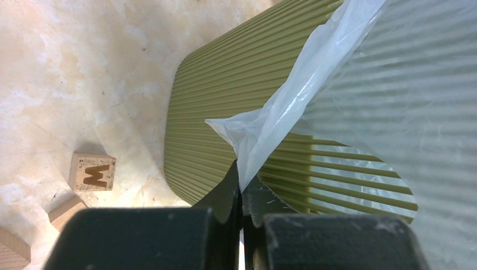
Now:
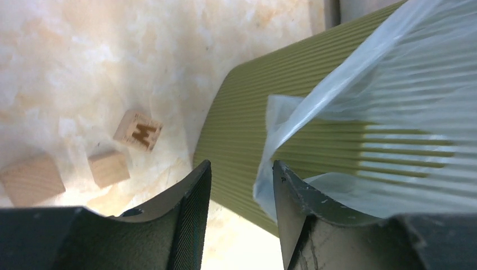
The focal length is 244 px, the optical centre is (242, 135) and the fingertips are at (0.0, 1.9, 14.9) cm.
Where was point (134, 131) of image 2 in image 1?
[85, 177]
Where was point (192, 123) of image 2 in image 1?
[152, 136]
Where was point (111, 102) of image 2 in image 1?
[51, 149]
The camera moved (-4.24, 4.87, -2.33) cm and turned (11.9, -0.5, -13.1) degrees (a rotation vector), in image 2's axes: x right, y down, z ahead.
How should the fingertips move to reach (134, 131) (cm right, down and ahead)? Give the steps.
In image 1: (85, 177)
Lens distortion: small
Without the rotation = (85, 177) rotated by (-11.9, 0.5, 13.1) degrees = (70, 192)
Parallax in x = 70 − 134 = -64 px
Pixels from centre = 70 − 242 = -172 px
Depth = (focal length × move right − pixels from centre × move ahead) / parallax = (244 × (-4.24) − (-172) × (-2.33)) / (-64) = (-1034.56 − 400.76) / (-64) = -1435.32 / (-64) = 22.4 cm
Right of the camera = (x − centre x) × depth / focal length = (134 − 242) × 22.4 / 244 = -9.9 cm
Down from the camera = (y − centre y) × depth / focal length = (131 − 135) × 22.4 / 244 = -0.4 cm
From the fingertips = (right, down, depth) − fingertips = (-9.9, -0.4, 22.4) − (0.0, 1.9, 14.9) = (-9.9, -2.3, 7.5) cm
Would closing now pinch that exact spot? no
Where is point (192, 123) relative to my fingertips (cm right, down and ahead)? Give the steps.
In image 1: (152, 136)
Lens distortion: small
Without the rotation = (152, 136) rotated by (-11.9, 0.5, 13.1) degrees = (149, 166)
Parallax in x = 149 − 192 = -43 px
Pixels from centre = 149 − 242 = -93 px
Depth = (focal length × move right − pixels from centre × move ahead) / parallax = (244 × (-4.24) − (-93) × (-2.33)) / (-43) = (-1034.56 − 216.69) / (-43) = -1251.25 / (-43) = 29.1 cm
Right of the camera = (x − centre x) × depth / focal length = (192 − 242) × 29.1 / 244 = -6.0 cm
Down from the camera = (y − centre y) × depth / focal length = (123 − 135) × 29.1 / 244 = -1.4 cm
From the fingertips = (right, down, depth) − fingertips = (-6.0, -1.4, 29.1) − (0.0, 1.9, 14.9) = (-6.0, -3.3, 14.2) cm
Would closing now pinch that exact spot? no
